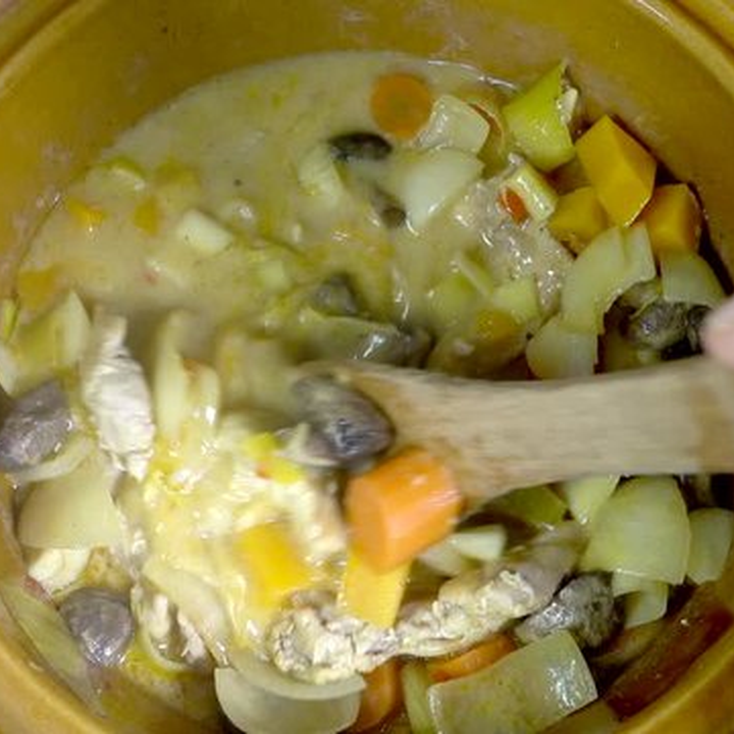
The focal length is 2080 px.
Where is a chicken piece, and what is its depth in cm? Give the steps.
Pixel: (418, 624)
Endpoints: (276, 661), (573, 563)
Apparent size = √((573 − 276)² + (661 − 563)²) = 313 px
Physical size ≈ 7.5 cm
Distance from the camera = focal length × physical size ÷ apparent size = 2080 × 7.5 ÷ 313 = 49.8 cm
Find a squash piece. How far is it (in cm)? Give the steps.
Pixel: (616, 170)
Endpoints: (598, 121), (637, 215)
Apparent size = √((637 − 598)² + (215 − 121)²) = 102 px
Physical size ≈ 2.6 cm
Distance from the camera = focal length × physical size ÷ apparent size = 2080 × 2.6 ÷ 102 = 53.0 cm
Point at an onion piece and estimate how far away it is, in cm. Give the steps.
Pixel: (286, 682)
Endpoints: (227, 657), (359, 692)
Apparent size = √((359 − 227)² + (692 − 657)²) = 137 px
Physical size ≈ 3.3 cm
Distance from the camera = focal length × physical size ÷ apparent size = 2080 × 3.3 ÷ 137 = 50.1 cm
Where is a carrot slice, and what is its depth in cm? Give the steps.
Pixel: (400, 508)
Endpoints: (357, 549), (447, 467)
Apparent size = √((447 − 357)² + (549 − 467)²) = 122 px
Physical size ≈ 2.8 cm
Distance from the camera = focal length × physical size ÷ apparent size = 2080 × 2.8 ÷ 122 = 47.7 cm
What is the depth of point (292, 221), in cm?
54.5
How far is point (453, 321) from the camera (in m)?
0.534
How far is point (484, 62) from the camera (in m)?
0.546
